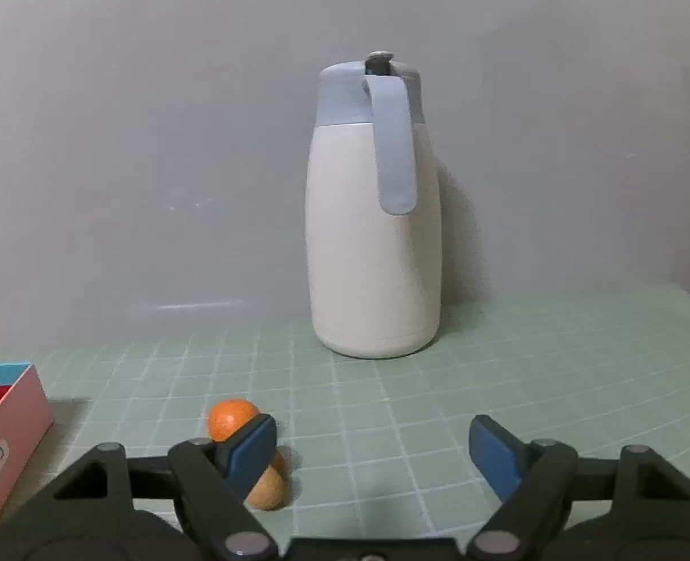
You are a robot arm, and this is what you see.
<question>Work out which of the tan fruit at [268, 491] and the white jug at [376, 231] is closer to the camera.</question>
<answer>tan fruit</answer>
<question>Could you estimate how much farther the spot at pixel [179, 59] is from the camera than the spot at pixel [676, 392] (inches)?</question>
<answer>5.2</answer>
<question>Measure the straight-line distance from the spot at pixel [676, 392] to the white jug at [376, 231]. Report lengths in inches.</question>
<answer>12.0</answer>
<question>Distance of the spot at pixel [347, 552] from the lens (inches)?</question>
<answer>2.0</answer>
<question>I need to know if the spot at pixel [530, 350] is closer than 11 inches to the camera.</question>
<answer>no</answer>
